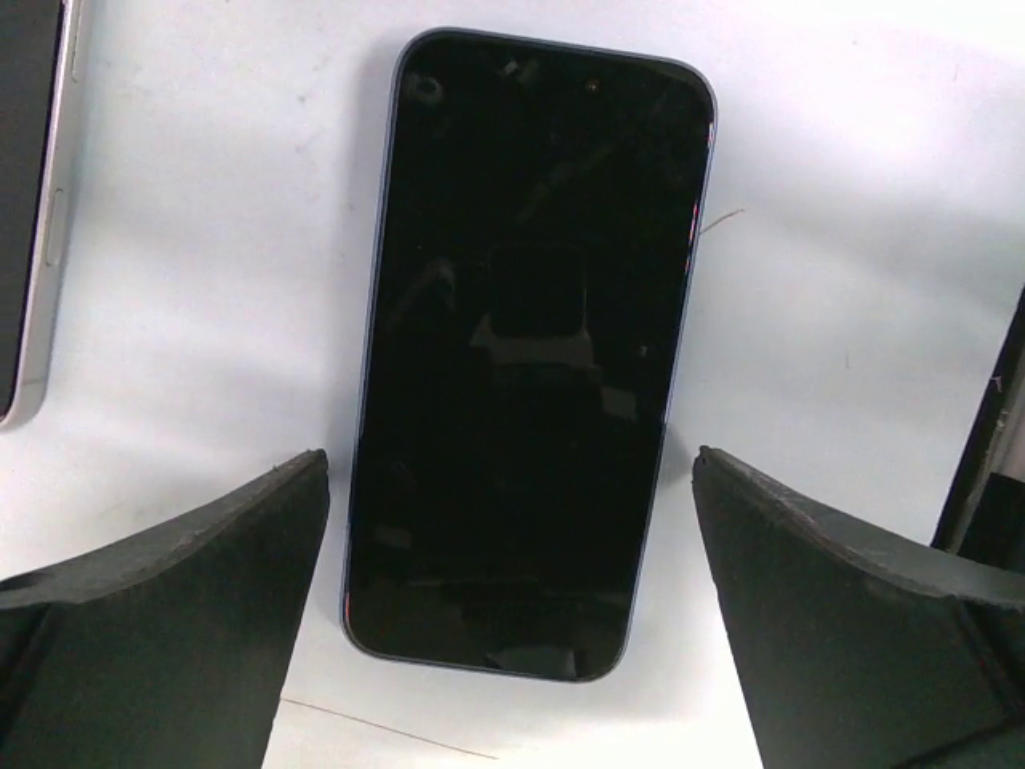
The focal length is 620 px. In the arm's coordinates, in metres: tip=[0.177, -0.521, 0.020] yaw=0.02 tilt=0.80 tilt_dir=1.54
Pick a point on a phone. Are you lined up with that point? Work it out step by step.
Phone: at (546, 172)
Where the gripper would land if it went straight down: (503, 456)
Error right in the picture ≈ 0.009 m
Error up in the picture ≈ 0.064 m
Picture right, in the arm's axes = (cos(yaw), sin(yaw)) = (cos(0.02), sin(0.02)) = (1.000, 0.020)
Picture up, in the arm's axes = (-sin(yaw), cos(yaw)) = (-0.020, 1.000)
Move = error right × picture right + error up × picture up = 0.009 × (1.000, 0.020) + 0.064 × (-0.020, 1.000) = (0.008, 0.064) m
Target = tip + move = (0.177, -0.521) + (0.008, 0.064) = (0.185, -0.457) m
Length of the move = √(0.008² + 0.064²) = 0.064 m
Lined up (within 0.02 m)? 0.064 ≥ 0.02, so no
